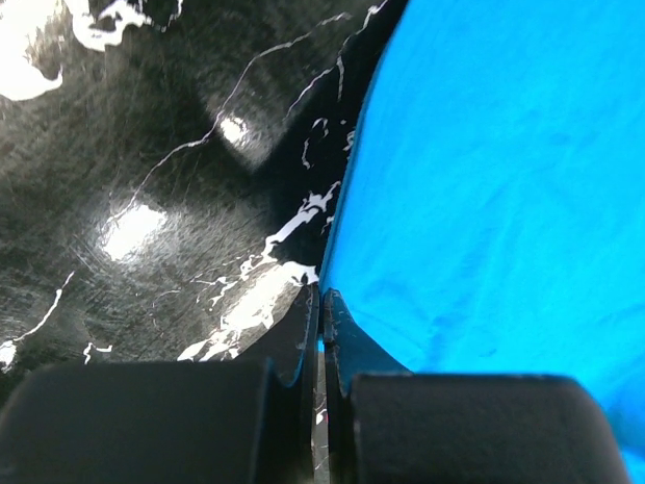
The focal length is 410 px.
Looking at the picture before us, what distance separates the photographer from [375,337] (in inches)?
10.11

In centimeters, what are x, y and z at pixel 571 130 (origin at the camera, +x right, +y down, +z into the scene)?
(14.4, -6.4, 23.1)

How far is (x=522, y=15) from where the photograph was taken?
18.4 centimetres

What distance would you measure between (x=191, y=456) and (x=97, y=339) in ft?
0.606

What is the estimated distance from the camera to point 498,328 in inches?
11.92

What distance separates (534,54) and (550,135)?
5.1 cm

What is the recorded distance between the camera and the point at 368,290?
0.783 ft

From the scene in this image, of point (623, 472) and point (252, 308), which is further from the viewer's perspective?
point (252, 308)

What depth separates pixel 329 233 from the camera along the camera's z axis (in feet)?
0.682

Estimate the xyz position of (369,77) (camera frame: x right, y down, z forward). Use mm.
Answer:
(21, -72, 177)

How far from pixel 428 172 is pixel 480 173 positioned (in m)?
0.035

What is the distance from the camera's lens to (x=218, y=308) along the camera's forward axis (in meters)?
0.204

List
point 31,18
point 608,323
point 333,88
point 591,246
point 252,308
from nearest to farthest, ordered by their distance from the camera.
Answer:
point 31,18
point 333,88
point 252,308
point 591,246
point 608,323

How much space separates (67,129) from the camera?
0.473 ft

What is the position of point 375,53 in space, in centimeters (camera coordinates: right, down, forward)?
(2.3, -8.1, 17.3)

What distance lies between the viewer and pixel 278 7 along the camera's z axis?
0.151m

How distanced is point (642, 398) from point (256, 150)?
1.620 feet

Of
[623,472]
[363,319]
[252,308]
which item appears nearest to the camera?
[623,472]

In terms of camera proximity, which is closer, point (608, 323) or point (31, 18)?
point (31, 18)

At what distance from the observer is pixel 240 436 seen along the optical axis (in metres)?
0.032

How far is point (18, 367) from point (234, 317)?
9.6cm

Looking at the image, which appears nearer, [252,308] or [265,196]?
[265,196]

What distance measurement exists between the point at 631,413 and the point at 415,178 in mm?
428
